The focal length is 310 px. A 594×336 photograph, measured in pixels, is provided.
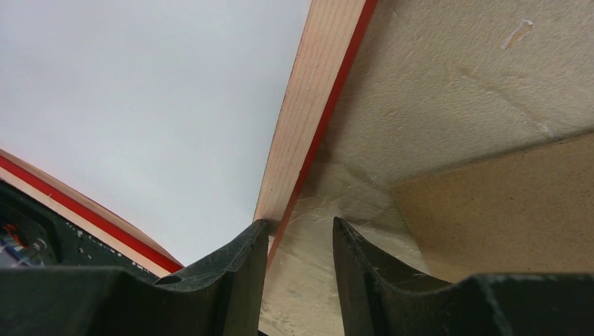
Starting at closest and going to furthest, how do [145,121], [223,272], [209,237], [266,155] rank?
[223,272] → [266,155] → [145,121] → [209,237]

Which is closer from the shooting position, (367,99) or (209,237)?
(367,99)

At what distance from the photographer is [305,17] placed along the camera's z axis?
11.4 centimetres

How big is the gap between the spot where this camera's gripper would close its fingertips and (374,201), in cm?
3.8

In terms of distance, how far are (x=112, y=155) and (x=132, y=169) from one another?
0.71 inches

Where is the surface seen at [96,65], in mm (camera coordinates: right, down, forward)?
(-116, -60, 169)

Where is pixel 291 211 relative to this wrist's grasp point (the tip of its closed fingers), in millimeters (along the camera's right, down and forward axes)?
(-4, -7, 5)

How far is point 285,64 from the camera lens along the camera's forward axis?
0.126 m

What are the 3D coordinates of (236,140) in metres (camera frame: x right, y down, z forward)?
(-0.034, -0.016, 0.156)

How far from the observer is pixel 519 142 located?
10.7cm

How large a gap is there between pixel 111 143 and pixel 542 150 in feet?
0.759

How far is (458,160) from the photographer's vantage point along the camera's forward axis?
118mm

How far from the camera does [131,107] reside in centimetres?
17.5

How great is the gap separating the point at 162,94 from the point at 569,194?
185 millimetres

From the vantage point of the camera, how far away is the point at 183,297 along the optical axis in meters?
0.044

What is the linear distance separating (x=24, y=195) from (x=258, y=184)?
0.994 ft

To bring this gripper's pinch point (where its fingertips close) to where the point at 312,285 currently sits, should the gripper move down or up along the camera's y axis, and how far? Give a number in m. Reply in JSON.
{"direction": "down", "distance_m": 0.046}

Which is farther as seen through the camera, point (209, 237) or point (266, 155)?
point (209, 237)

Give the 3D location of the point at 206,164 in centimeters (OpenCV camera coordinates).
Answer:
(-5.5, -0.4, 17.4)

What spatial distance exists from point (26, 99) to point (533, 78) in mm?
296

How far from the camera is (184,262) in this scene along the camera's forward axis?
0.767 ft

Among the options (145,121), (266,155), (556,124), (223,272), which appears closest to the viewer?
(223,272)

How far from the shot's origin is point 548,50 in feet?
0.300

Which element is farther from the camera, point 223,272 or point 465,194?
point 465,194

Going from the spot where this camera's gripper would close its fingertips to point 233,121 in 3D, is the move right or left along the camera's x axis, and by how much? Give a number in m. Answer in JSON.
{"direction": "left", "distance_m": 0.032}

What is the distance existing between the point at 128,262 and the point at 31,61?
0.185 m

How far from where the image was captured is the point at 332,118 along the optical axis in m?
0.130
